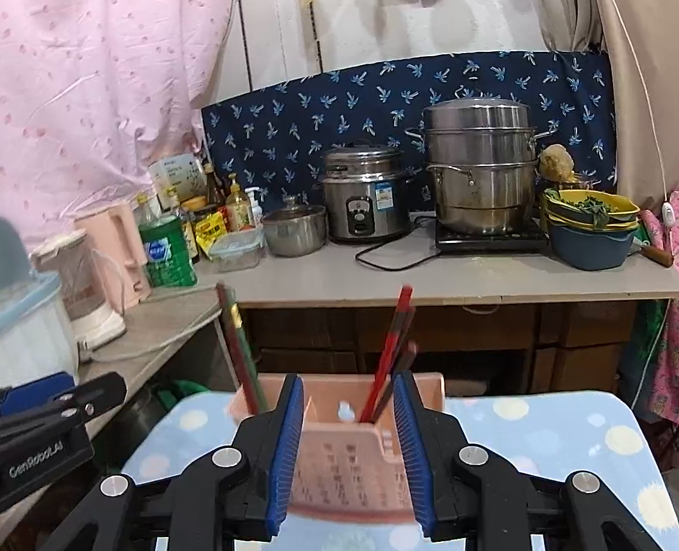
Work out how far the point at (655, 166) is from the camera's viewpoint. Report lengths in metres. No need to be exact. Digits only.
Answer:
0.81
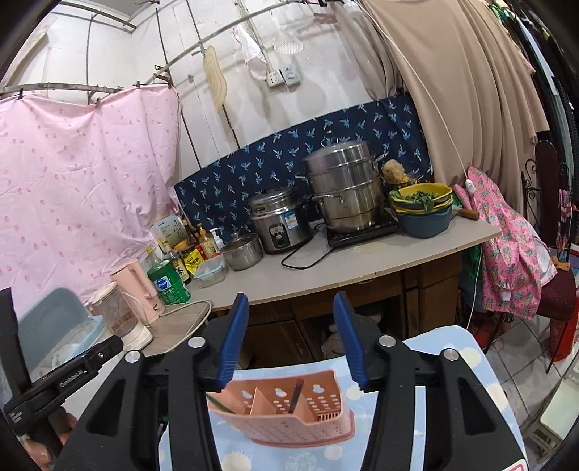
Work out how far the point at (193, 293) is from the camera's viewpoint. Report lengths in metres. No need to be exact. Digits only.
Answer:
0.93
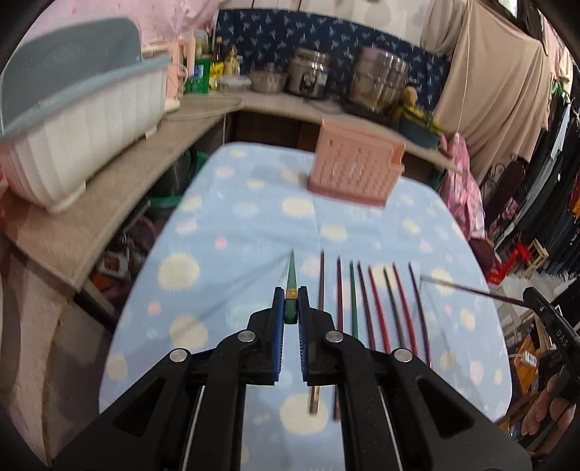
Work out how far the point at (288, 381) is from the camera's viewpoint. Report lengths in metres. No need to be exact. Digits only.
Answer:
0.21
